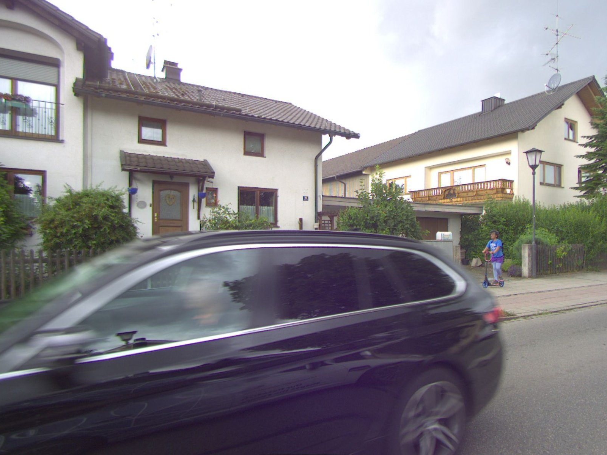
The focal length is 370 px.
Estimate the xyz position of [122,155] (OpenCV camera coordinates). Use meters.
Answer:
(-4.91, -1.87, 10.17)

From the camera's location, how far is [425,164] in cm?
2575

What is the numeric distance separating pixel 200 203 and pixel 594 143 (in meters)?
20.6

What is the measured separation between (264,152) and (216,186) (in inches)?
80.1

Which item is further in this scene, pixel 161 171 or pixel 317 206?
pixel 317 206

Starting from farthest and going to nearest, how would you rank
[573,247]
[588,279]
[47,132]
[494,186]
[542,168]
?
[542,168]
[494,186]
[573,247]
[588,279]
[47,132]

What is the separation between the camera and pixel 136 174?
10.8 meters

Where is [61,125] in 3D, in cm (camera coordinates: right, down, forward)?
(-622, -251, 962)

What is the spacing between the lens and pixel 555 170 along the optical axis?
22.5 m

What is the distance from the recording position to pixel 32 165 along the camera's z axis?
30.5 ft

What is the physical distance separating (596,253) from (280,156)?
13.4 m

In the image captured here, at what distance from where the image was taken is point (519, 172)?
20.2 meters

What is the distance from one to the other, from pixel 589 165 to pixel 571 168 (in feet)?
8.17

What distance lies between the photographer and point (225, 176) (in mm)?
12088

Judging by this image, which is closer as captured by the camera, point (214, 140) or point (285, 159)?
point (214, 140)

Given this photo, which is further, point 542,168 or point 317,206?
point 542,168

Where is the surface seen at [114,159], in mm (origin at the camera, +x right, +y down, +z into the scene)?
(-5324, -1837, 10518)

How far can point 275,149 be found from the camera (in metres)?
12.9

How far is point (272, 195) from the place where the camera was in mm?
12948

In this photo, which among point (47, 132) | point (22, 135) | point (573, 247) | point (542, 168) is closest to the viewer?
point (22, 135)

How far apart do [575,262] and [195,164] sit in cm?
1458

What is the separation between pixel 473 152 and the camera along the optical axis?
2221cm

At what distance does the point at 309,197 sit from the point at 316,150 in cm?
163
